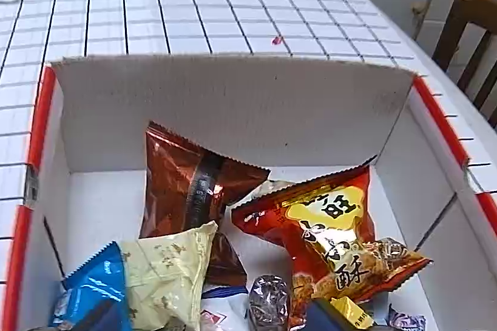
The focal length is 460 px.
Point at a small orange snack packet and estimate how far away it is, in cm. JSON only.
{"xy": [318, 220], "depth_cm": 26.5}
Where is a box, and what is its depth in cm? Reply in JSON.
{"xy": [301, 119], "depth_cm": 35.5}
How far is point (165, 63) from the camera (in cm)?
30.2
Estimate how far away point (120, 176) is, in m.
0.37
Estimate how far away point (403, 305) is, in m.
0.32
